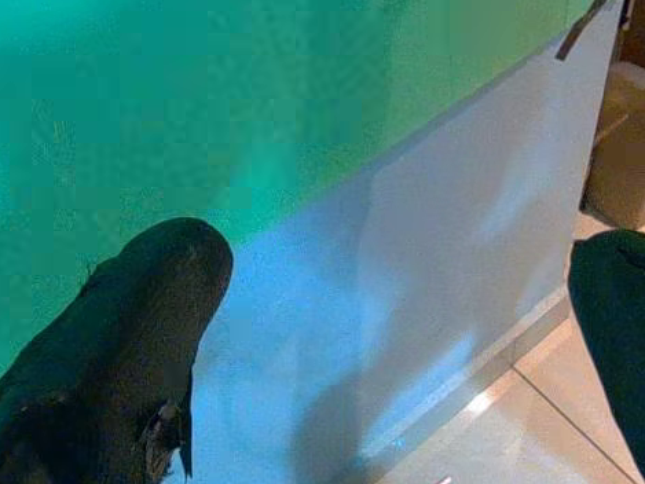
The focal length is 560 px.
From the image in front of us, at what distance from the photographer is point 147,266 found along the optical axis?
81 mm

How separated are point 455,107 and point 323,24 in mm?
175

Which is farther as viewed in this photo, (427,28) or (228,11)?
(427,28)

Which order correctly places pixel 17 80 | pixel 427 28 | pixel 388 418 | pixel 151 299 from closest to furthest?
pixel 151 299 → pixel 17 80 → pixel 427 28 → pixel 388 418

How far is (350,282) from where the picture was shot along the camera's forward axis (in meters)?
0.506

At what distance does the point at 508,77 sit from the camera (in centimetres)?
46.6

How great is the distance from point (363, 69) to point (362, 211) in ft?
0.442

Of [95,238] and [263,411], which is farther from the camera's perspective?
[263,411]

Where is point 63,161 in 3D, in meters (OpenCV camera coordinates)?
(-0.117, -0.037, 0.255)

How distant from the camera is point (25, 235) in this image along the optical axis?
26.6cm

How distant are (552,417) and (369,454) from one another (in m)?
0.265

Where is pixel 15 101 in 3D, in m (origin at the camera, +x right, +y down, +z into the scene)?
(-0.124, -0.057, 0.228)

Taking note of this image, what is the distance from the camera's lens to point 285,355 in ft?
1.679

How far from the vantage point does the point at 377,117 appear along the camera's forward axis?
0.383 m

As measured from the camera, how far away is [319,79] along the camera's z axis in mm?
327

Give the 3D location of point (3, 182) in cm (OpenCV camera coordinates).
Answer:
(-13.7, -2.6, 24.4)

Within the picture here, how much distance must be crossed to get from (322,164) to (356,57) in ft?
0.245

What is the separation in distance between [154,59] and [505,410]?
72.4 centimetres

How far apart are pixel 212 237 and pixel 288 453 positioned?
60.8 centimetres

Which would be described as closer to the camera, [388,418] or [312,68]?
[312,68]

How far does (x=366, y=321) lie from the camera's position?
0.568m

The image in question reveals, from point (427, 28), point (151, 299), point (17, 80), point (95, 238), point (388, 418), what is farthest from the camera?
point (388, 418)

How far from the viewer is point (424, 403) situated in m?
0.822
